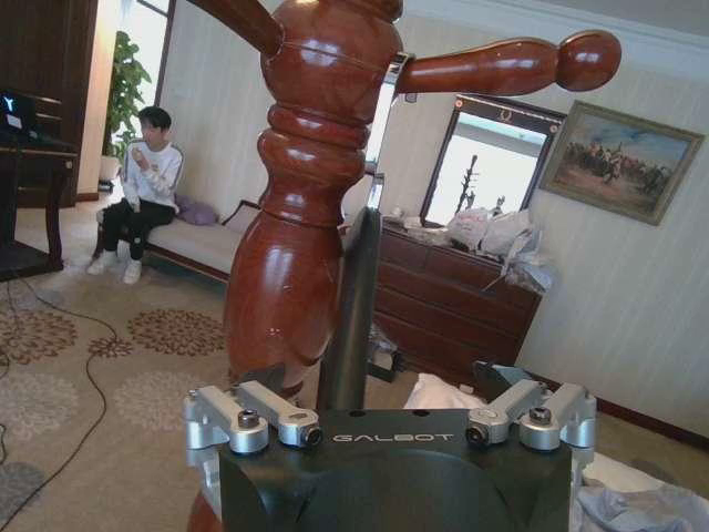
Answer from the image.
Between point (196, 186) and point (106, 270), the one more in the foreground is point (106, 270).
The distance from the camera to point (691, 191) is 2.84 m.
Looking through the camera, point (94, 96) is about 4.00 m away.
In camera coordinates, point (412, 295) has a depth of 2.94 m.
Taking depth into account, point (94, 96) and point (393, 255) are 3.24 m apart.
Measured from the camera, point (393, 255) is 2.92 m away.
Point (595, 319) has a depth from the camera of 3.14 m.
